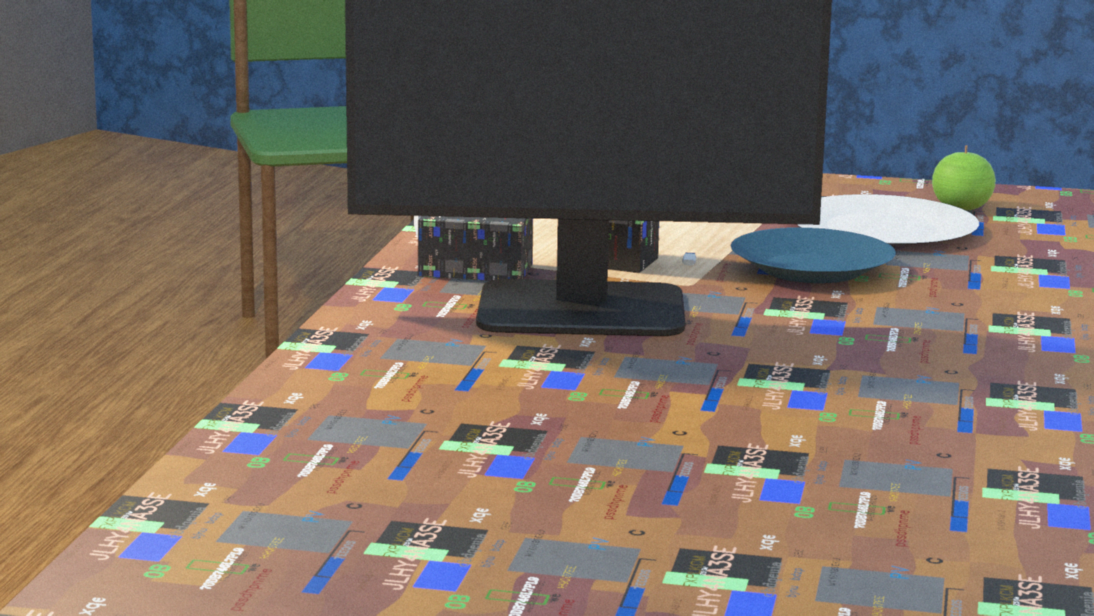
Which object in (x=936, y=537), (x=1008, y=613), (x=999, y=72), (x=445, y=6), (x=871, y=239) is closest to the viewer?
(x=1008, y=613)

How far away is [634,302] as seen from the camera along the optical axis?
233.0cm

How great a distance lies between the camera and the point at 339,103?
6.096 meters

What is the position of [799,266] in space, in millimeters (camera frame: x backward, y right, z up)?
(-2494, 291, 47)

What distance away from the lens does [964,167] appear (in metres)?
2.733

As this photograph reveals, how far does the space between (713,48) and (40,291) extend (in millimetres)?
3022

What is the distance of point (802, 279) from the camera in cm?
243.8

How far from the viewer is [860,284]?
244.2 centimetres

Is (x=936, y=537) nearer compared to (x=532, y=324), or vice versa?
(x=936, y=537)

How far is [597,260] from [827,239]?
1.220 ft

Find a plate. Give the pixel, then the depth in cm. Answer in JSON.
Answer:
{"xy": [895, 218], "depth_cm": 271.2}

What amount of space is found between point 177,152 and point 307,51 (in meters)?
1.738

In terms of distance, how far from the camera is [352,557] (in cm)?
169.5

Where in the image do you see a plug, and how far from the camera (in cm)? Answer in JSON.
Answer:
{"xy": [689, 259], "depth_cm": 250.4}

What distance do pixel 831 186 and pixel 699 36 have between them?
69.7 cm

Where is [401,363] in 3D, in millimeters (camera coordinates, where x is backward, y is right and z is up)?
(-2154, -145, -55)

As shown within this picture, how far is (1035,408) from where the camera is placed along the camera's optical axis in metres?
2.053

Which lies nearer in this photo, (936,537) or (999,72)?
(936,537)

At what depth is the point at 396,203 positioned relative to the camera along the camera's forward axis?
2297mm
